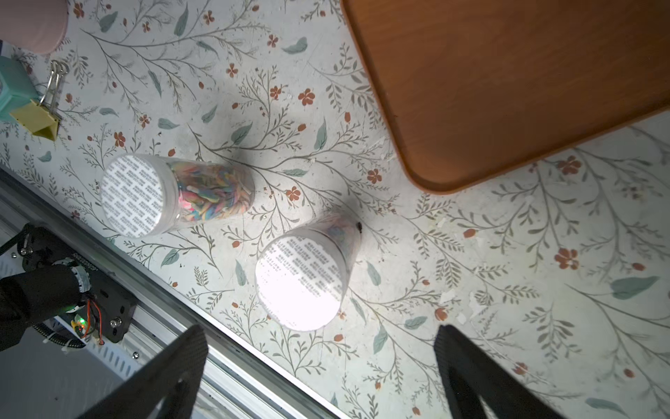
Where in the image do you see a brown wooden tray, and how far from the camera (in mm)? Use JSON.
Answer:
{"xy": [508, 73], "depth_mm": 201}

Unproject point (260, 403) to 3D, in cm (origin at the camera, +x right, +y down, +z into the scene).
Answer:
(-7.8, 22.6, 28.8)

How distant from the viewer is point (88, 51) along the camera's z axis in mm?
305

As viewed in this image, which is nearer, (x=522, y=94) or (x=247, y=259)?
(x=522, y=94)

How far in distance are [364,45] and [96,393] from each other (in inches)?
22.10

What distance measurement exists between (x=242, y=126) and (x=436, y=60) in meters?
0.21

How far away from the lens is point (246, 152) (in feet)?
0.88

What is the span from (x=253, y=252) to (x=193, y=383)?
19.2 cm

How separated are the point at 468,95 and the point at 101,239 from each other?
47.4cm

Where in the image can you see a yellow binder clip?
(36,116)

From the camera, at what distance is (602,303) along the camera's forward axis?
0.664 ft

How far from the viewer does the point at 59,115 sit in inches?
12.78

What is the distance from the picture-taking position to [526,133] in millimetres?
202

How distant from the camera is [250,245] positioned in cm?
27.6

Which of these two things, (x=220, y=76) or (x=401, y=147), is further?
(x=220, y=76)

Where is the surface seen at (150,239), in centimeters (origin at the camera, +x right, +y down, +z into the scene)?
(-22.7, 4.1, 30.7)

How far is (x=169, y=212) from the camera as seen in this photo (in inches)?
6.38

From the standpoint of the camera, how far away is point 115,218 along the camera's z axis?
0.16 meters

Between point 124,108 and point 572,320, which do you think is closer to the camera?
point 572,320
